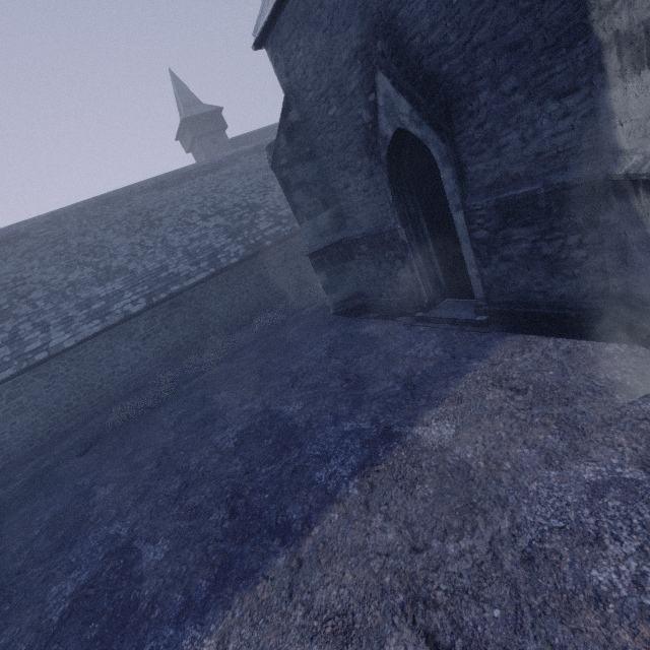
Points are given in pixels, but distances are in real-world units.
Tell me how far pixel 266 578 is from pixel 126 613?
209cm

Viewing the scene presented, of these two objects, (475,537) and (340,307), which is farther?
(340,307)

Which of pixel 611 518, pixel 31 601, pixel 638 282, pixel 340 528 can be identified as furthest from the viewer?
pixel 31 601

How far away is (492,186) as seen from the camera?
18.5 ft

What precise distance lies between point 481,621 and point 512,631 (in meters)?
0.23

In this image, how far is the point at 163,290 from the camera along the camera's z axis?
14602 millimetres

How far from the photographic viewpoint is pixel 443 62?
5238mm

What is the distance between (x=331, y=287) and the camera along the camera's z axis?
33.5ft

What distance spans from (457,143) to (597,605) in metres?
6.26

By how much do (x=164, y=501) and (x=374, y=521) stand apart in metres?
4.31

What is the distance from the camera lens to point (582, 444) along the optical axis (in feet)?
12.1

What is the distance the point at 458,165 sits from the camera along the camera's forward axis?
5902 millimetres

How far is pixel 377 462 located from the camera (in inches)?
186

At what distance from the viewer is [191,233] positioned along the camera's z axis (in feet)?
55.3

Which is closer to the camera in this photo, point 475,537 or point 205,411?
point 475,537

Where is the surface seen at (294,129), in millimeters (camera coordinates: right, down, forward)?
(-817, -5156, 8570)

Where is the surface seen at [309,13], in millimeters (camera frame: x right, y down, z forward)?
(-323, -6394, 6676)

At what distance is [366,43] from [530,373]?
6561 mm

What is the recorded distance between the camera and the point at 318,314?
12.5 meters

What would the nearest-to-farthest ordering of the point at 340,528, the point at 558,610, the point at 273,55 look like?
the point at 558,610 → the point at 340,528 → the point at 273,55

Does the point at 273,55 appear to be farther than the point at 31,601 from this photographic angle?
Yes

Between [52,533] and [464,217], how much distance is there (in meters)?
10.4

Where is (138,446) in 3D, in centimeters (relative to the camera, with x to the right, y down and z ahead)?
(-502, 327, 875)
